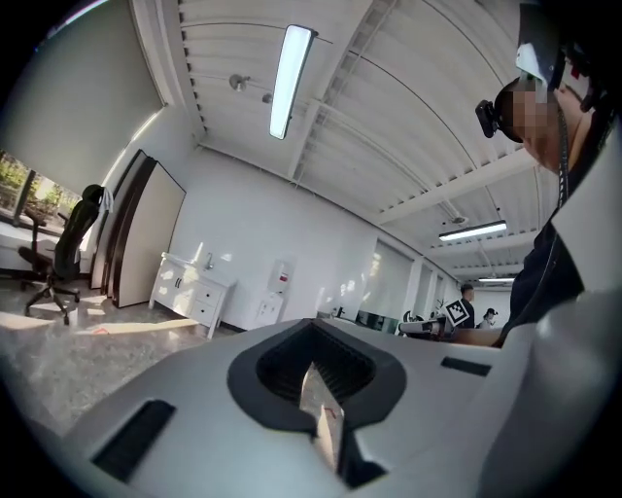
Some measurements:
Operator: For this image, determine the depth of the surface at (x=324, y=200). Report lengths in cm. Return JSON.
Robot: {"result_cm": 285.9}
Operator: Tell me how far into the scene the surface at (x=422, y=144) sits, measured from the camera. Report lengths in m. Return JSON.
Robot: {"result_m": 1.244}
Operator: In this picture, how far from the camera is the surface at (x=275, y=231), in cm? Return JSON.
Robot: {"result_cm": 248.7}
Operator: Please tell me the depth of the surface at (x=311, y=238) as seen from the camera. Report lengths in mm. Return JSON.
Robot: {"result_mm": 2678}
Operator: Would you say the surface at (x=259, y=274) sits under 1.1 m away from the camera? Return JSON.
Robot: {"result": false}
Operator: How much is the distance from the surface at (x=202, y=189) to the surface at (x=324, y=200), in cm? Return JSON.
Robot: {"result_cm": 228.9}
